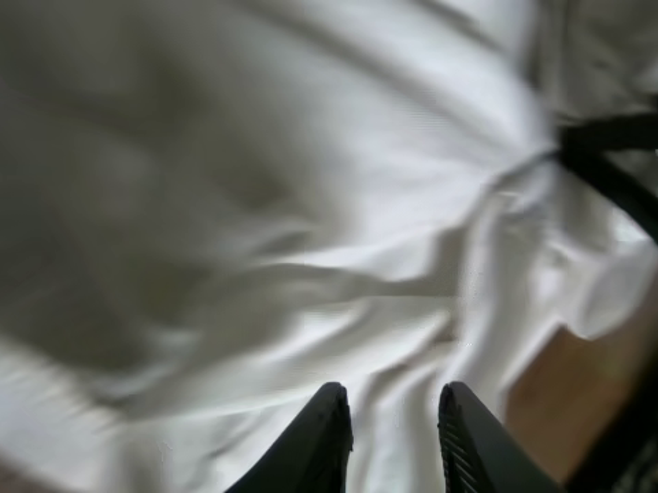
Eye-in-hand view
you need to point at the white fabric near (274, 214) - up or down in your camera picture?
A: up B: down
A
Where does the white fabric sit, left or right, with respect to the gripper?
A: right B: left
B
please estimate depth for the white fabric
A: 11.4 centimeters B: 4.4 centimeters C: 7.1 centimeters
A
